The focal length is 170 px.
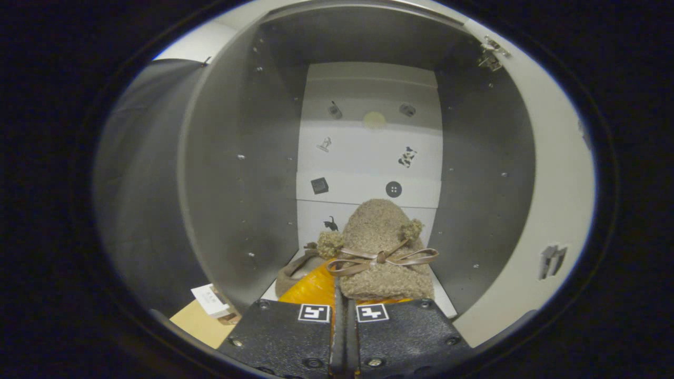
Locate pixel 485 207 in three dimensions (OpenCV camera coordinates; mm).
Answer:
(217, 19, 193)

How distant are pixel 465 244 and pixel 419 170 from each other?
215mm

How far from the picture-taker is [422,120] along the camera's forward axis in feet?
1.141

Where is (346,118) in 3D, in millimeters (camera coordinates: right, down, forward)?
(10, -210, 369)

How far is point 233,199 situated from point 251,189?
44 mm

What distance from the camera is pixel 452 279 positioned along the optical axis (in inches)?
9.44

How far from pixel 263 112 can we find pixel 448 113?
38.4 centimetres

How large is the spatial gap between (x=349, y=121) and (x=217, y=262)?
1.309 ft

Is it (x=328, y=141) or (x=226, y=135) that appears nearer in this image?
(x=226, y=135)

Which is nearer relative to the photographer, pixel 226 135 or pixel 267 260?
pixel 226 135

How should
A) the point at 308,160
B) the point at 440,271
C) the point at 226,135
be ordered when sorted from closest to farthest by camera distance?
1. the point at 226,135
2. the point at 440,271
3. the point at 308,160

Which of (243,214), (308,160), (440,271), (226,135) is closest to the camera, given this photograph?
(226,135)

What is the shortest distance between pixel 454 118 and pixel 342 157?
279mm

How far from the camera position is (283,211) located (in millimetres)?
336

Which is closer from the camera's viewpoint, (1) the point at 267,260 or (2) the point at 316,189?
(1) the point at 267,260

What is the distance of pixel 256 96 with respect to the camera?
19.0cm

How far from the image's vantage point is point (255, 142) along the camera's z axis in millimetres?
218

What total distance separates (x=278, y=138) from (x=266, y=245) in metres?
0.221

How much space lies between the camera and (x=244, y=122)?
7.21 inches

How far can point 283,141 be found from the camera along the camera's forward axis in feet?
1.015

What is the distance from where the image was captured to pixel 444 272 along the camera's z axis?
0.277m

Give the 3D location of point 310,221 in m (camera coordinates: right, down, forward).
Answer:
(-0.077, 0.070, 0.411)

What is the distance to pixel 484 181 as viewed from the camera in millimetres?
199
